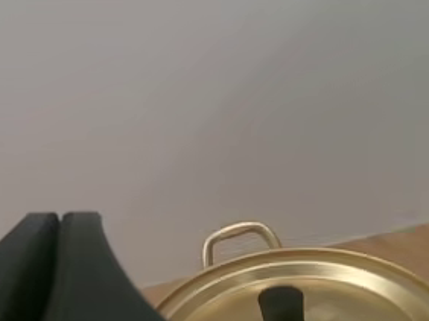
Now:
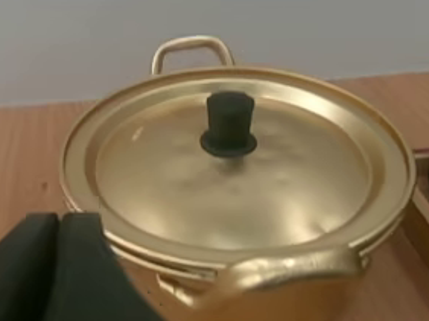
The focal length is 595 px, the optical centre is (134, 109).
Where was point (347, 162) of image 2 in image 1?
out of view
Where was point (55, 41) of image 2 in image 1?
[109, 235]
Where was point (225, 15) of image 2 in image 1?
[266, 189]
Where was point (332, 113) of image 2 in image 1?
[383, 287]
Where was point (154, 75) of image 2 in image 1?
[205, 267]
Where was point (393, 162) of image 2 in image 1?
out of view
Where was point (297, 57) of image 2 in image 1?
[343, 217]
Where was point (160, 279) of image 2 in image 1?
out of view
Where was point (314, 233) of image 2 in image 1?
out of view
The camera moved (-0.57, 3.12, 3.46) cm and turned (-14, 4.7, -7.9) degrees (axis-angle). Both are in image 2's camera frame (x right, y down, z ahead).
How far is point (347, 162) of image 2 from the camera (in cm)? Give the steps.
Same point in image 1: out of view, so can't triangulate
Depth ≈ 28.8 cm
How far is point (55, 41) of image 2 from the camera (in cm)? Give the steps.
Same point in image 1: (109, 235)
Lens distortion: small
With the camera's turn undone = (109, 235) rotated by (14, -4.7, 7.9) degrees = (54, 81)
Shift in y = 81 − 41 = 40 px
Pixels from centre = 81 − 109 = -28 px
Depth = (focal length × move down − pixels from centre × move ahead) / shift = (595 × 3.12 − (-28) × 3.46) / 40 = (1856.4 − (-96.88)) / 40 = 1953.28 / 40 = 48.8 cm
